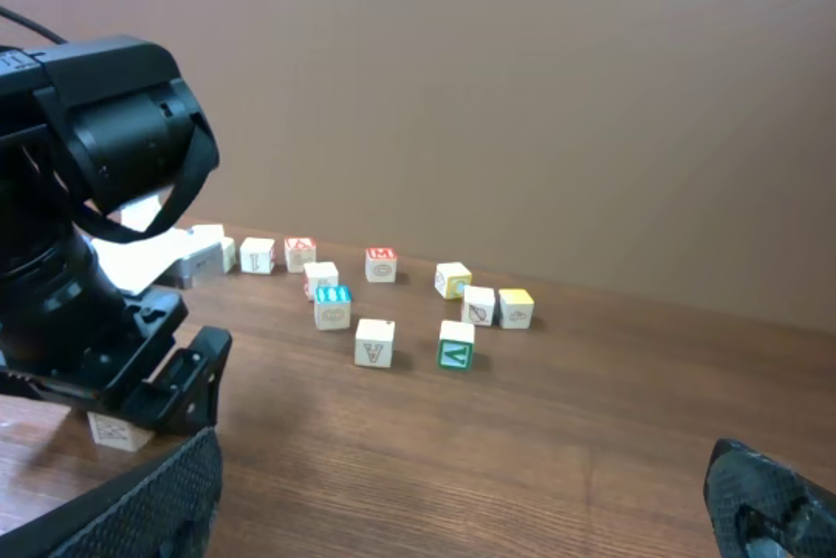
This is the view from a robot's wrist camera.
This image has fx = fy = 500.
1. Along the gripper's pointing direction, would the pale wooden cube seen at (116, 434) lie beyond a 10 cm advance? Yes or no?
yes
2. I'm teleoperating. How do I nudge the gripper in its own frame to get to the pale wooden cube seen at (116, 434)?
left by 0.22 m, down by 0.15 m, forward by 0.17 m
